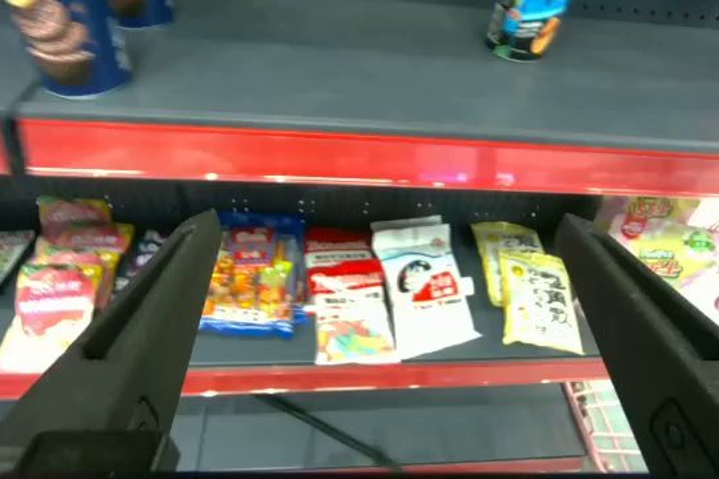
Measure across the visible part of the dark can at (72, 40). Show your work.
Actual span ≈ 6.2 cm
Opposite edges: (31, 54), (116, 26)
Apparent span = √((116 - 31)² + (54 - 26)²) = 89 px
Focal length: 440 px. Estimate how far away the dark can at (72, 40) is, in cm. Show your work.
Distance = focal length · actual span / apparent span = 440 · 6.2 / 89 = 30.7 cm
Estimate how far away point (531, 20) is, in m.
0.43
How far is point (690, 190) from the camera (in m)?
0.39
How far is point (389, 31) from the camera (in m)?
0.48
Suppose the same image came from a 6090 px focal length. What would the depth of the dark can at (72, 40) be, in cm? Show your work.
Distance = focal length · actual span / apparent span = 6090 · 6.2 / 89 = 424.2 cm
